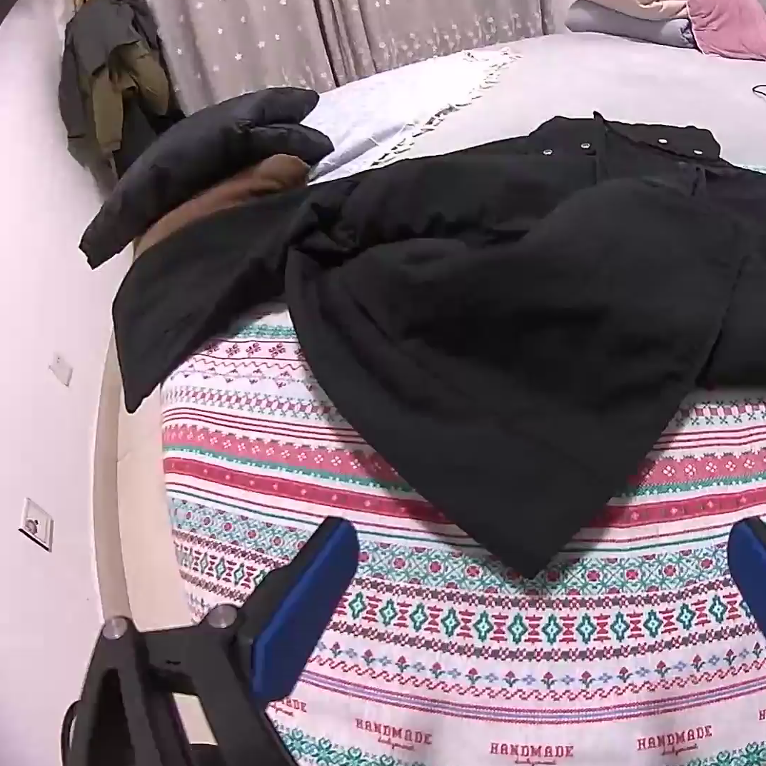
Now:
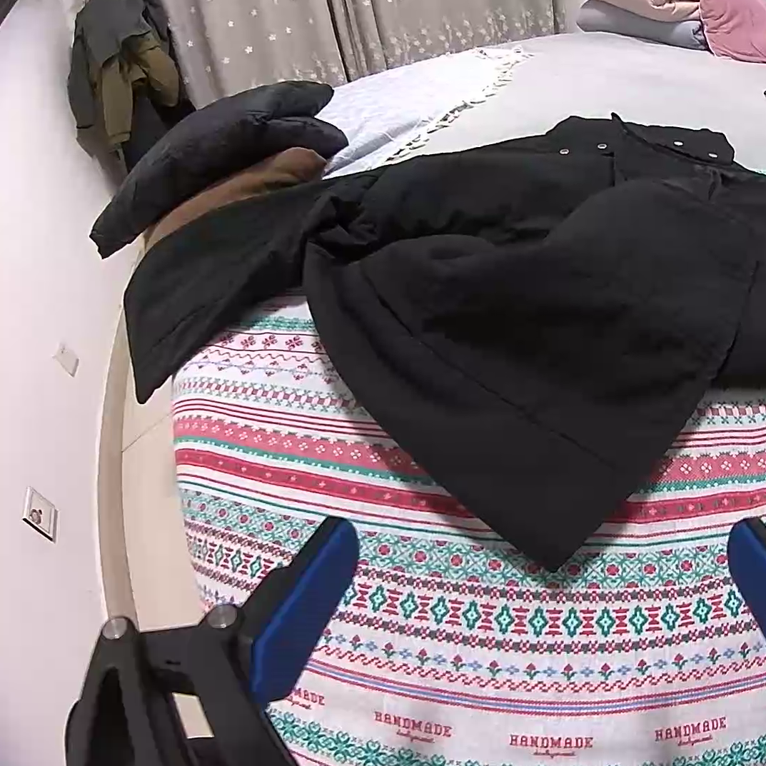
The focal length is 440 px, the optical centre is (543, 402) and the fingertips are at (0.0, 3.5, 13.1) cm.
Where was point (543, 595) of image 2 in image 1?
[522, 601]
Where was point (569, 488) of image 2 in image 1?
[546, 494]
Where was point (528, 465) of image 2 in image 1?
[505, 471]
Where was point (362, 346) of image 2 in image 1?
[341, 353]
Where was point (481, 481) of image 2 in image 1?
[460, 489]
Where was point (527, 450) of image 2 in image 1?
[504, 456]
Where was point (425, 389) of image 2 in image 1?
[402, 396]
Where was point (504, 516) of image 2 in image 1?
[482, 523]
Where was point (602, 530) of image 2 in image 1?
[581, 536]
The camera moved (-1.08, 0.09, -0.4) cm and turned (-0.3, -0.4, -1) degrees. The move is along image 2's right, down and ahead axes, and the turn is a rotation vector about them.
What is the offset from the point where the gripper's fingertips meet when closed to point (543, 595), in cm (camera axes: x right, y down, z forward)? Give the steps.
In image 1: (522, 601)
Lens distortion: too large to triangulate
Estimated depth ≈ 21.3 cm
Right of the camera ≈ 0.0 cm
Down from the camera ≈ 10.0 cm
From the fingertips = (right, down, depth) - fingertips = (0.0, 10.0, 21.3) - (0.0, 3.5, 13.1) = (0.0, 6.5, 8.2) cm
Between the fingers? no
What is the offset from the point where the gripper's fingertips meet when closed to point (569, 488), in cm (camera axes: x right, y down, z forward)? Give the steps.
In image 1: (546, 494)
Lens distortion: small
With the camera's turn undone = (546, 494) rotated by (0.3, 0.4, 1) degrees = (547, 492)
Disparity in x = 547 - 569 = -22 px
Pixels from centre = 547 - 543 = 4 px
Depth = (focal length · move right - pixels from centre · move ahead) / disparity = (440 · (-1.08) - 4 · (-0.4)) / (-22) = (-475.2 - (-1.6)) / (-22) = -473.6 / (-22) = 21.5 cm
Right of the camera = (x - centre x) · depth / focal length = (569 - 543) · 21.5 / 440 = 1.3 cm
Down from the camera = (y - centre y) · depth / focal length = (488 - 402) · 21.5 / 440 = 4.2 cm
From the fingertips = (right, down, depth) - fingertips = (1.3, 4.2, 21.5) - (0.0, 3.5, 13.1) = (1.3, 0.7, 8.4) cm
Between the fingers? no
